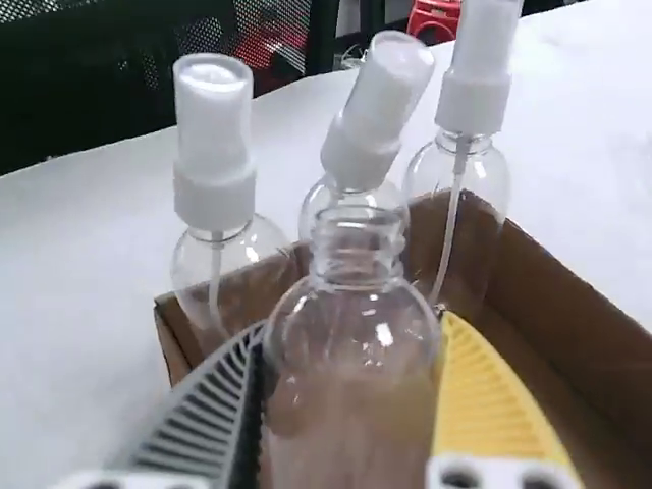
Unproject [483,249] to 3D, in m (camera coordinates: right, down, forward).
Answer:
(0.065, 0.003, 0.191)

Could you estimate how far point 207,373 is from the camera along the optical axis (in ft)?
0.328

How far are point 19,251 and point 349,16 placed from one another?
1380 millimetres

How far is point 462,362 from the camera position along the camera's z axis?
0.344 feet

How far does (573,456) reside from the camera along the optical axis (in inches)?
7.24

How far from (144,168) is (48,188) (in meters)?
0.067

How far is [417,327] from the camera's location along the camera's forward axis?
0.104 m

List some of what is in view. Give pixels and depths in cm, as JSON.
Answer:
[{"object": "spray tops", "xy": [211, 122], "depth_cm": 11.2}, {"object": "capless bottle", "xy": [351, 347], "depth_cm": 10.0}]

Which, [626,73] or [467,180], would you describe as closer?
[467,180]

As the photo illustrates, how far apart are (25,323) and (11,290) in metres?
0.031

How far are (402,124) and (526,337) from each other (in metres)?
0.136

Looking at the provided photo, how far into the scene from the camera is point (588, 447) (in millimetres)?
186

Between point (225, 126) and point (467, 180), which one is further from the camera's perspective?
point (467, 180)

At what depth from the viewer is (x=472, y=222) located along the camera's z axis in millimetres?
179

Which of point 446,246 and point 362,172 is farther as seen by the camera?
point 446,246

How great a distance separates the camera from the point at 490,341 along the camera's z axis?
224 millimetres

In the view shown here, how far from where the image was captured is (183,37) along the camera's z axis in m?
0.448

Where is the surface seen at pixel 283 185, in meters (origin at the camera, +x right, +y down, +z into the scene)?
(-0.031, -0.041, 0.330)
